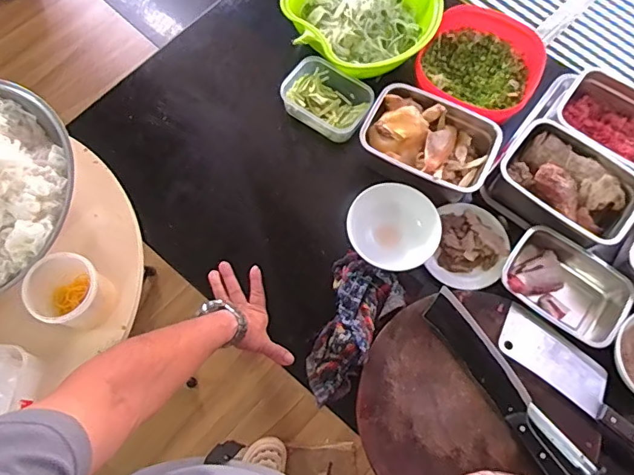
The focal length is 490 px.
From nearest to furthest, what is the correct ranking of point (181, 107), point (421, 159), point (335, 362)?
1. point (335, 362)
2. point (421, 159)
3. point (181, 107)

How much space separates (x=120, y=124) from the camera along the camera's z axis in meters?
0.849

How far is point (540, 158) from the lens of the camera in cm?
80.2

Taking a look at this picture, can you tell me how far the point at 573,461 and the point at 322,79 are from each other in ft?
2.342

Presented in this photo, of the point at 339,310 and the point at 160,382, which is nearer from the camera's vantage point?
the point at 160,382

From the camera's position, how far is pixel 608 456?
0.730m

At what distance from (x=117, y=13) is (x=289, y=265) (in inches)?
56.10

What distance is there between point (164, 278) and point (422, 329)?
89.0cm

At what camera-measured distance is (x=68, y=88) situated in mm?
1584

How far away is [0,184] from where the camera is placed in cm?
66.0

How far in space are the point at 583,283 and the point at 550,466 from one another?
30.3 cm

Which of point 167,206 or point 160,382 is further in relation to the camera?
point 167,206

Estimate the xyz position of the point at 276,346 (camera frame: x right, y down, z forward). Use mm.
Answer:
(-60, 162, 719)

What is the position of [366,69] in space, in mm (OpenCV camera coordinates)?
(87, -298, 857)

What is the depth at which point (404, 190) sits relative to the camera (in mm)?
773

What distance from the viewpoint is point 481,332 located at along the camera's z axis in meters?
0.718

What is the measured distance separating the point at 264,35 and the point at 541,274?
2.160ft

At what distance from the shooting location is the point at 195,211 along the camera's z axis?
81.5 centimetres

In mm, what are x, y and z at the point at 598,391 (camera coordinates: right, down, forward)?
(398, 218, 687)

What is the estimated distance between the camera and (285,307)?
2.489ft

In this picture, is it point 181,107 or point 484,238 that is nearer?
point 484,238

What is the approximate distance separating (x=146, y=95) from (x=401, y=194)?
49.5 centimetres

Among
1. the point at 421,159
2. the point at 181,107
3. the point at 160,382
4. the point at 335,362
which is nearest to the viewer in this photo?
the point at 160,382
